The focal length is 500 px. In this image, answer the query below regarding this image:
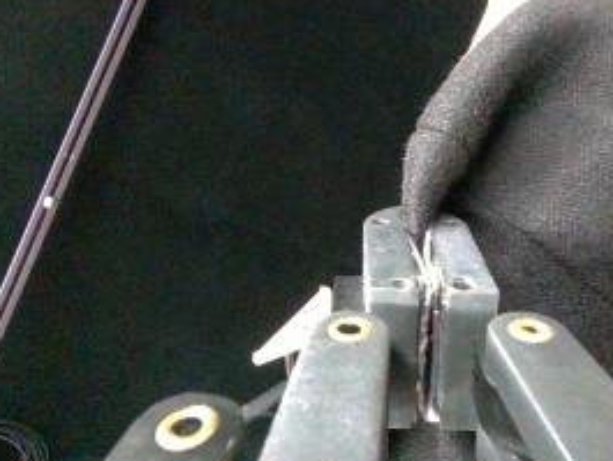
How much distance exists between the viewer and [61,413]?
1.31 meters

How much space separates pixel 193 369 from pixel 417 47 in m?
1.05

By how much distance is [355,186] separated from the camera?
4.533 ft

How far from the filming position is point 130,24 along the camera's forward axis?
106.3 cm

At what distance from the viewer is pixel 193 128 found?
1198mm

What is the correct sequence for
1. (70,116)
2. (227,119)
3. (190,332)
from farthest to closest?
(190,332) → (227,119) → (70,116)

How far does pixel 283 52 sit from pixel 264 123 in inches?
7.01

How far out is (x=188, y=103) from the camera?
1.18m

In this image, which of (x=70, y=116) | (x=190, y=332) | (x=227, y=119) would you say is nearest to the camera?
(x=70, y=116)

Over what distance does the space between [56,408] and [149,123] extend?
72.6 cm

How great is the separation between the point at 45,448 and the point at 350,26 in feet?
4.21

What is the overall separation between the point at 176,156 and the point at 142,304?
0.37 metres

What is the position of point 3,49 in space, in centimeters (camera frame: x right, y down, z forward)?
(-57.6, -34.8, 102.7)

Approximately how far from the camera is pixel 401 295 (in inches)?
3.33

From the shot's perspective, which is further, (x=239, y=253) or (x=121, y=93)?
(x=239, y=253)

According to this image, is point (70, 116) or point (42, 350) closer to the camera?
point (70, 116)

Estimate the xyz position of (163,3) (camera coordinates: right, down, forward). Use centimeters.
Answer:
(-30.2, -48.5, 110.2)

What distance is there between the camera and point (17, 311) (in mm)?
1193

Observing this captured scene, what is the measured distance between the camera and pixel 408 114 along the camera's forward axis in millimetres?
1382

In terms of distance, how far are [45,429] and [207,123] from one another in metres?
0.84

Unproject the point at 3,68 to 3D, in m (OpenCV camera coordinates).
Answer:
(-0.580, -0.314, 1.035)

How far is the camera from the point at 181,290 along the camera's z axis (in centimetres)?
130.0

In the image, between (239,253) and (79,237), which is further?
(239,253)
